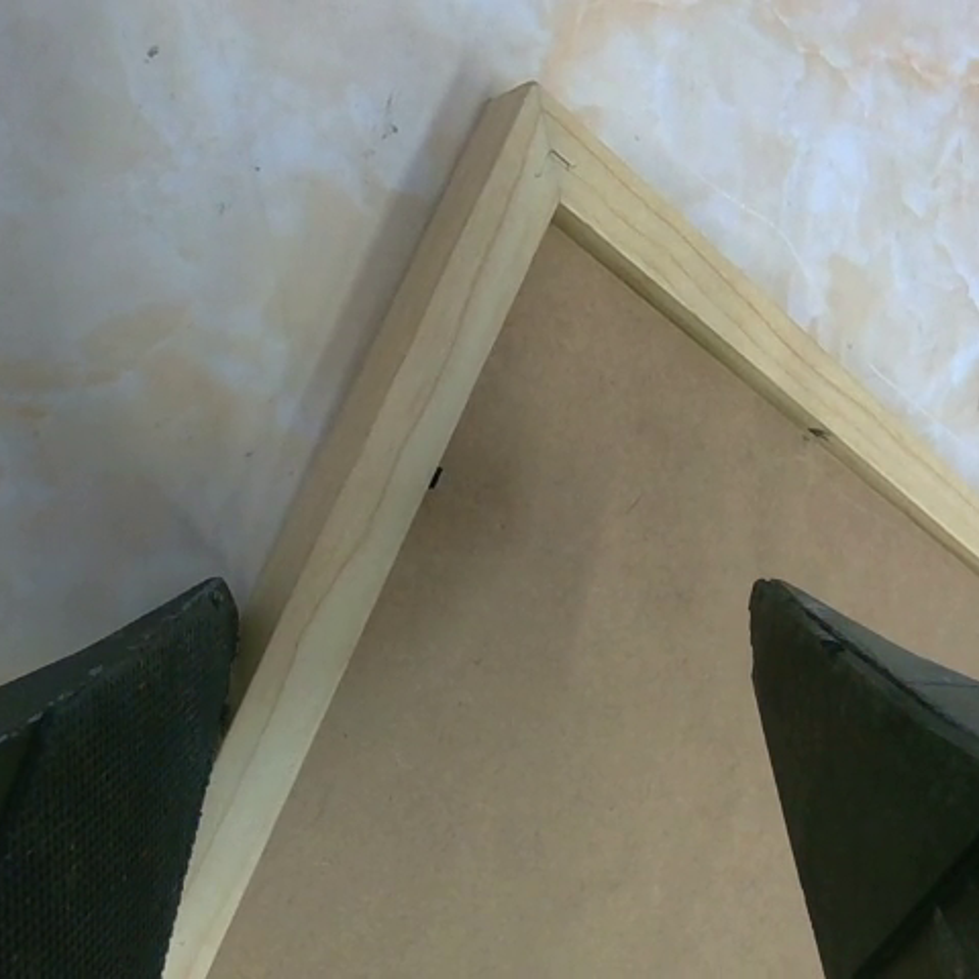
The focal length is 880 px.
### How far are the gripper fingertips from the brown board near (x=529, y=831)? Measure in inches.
2.7

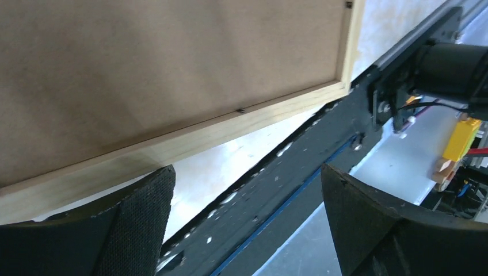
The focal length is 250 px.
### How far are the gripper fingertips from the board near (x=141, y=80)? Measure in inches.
3.0

